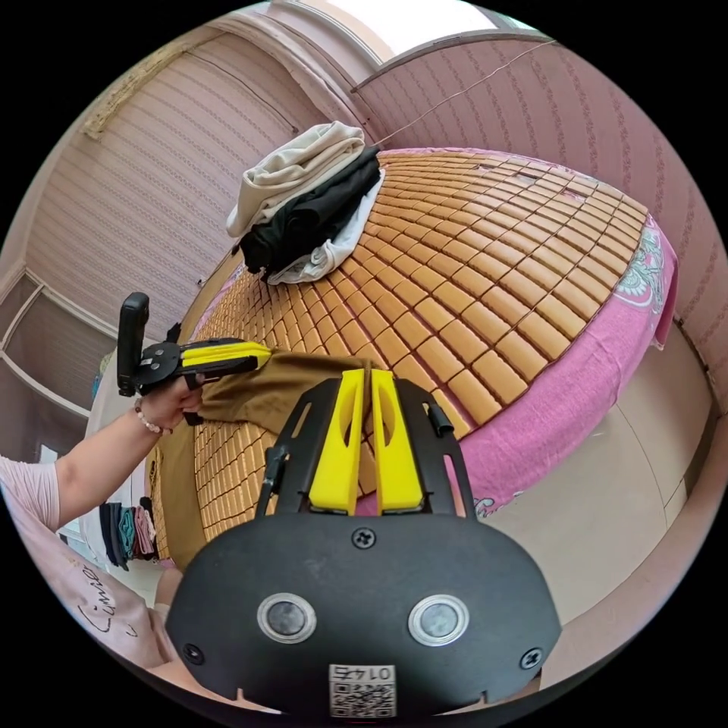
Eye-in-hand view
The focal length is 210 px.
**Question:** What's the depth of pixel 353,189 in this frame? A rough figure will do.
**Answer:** I'd say 12 inches.

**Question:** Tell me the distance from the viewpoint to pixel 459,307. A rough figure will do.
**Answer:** About 7 inches.

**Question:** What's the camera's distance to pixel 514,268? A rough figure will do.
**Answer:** Somewhere near 7 inches.

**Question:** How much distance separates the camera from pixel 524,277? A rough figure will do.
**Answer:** The depth is 6 inches.

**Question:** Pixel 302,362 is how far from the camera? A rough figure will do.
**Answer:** About 10 inches.

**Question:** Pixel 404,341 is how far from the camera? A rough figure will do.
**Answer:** Estimated at 8 inches.

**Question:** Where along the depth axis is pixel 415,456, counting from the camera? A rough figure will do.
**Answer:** Looks like 3 inches.

